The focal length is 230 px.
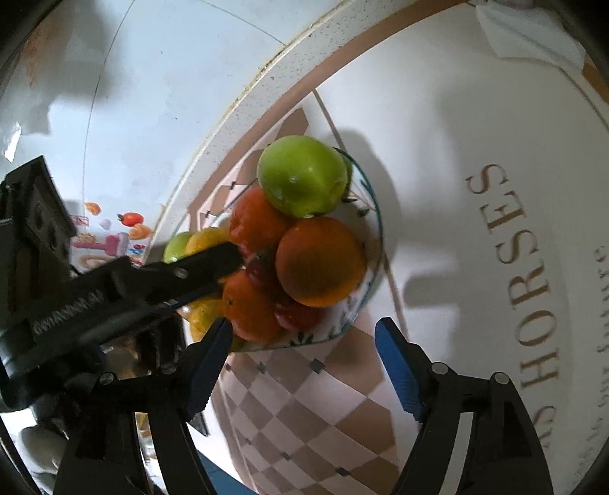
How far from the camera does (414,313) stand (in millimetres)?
140

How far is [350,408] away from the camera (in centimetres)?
16.4

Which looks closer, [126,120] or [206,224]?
[126,120]

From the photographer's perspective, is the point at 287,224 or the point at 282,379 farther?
the point at 282,379

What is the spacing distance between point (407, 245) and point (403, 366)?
0.295 feet

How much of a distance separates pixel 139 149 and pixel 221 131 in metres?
0.135

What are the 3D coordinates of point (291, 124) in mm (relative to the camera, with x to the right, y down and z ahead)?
(-13, -153, 237)

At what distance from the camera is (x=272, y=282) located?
162 mm

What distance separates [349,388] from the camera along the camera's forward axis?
0.167 metres

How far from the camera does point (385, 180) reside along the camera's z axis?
160 mm

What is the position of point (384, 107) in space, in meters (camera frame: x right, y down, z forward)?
(0.068, -0.126, 0.159)

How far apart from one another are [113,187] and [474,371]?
53.5 centimetres

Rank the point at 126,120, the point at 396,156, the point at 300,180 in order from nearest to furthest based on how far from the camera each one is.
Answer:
the point at 300,180 < the point at 396,156 < the point at 126,120

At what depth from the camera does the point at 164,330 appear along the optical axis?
17.59 inches

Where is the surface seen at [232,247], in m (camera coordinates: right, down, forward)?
(-0.040, -0.006, 0.128)

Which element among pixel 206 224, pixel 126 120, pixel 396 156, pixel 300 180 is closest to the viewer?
pixel 300 180

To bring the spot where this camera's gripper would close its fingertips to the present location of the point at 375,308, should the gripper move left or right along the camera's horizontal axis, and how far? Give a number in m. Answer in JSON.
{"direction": "right", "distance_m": 0.051}

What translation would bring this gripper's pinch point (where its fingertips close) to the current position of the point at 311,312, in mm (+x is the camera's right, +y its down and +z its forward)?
(5, 2, 35)

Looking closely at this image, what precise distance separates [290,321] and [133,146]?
1.108 ft

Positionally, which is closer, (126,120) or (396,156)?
(396,156)

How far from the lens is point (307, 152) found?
13.0cm

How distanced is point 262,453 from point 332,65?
1.636ft

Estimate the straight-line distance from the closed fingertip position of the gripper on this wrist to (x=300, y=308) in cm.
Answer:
3.3

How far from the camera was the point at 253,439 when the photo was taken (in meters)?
0.253

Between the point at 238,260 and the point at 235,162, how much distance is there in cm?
24.4

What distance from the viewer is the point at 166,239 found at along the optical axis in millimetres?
515

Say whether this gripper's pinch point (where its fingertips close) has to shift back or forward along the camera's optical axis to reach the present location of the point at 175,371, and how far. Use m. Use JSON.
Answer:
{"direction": "back", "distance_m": 0.061}
